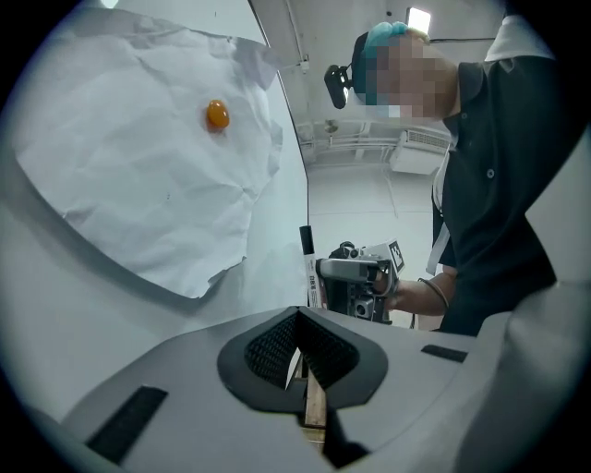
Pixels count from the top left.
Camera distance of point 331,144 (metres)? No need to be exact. Roughly 1.95 metres.
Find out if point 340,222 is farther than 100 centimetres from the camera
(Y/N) Y.
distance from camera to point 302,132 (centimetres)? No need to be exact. Close to 177 centimetres.
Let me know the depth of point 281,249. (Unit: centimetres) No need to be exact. It's 29 centimetres away.
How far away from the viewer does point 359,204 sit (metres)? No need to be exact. 2.23 metres or so.
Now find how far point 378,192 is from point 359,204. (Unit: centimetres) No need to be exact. Close to 45 centimetres.
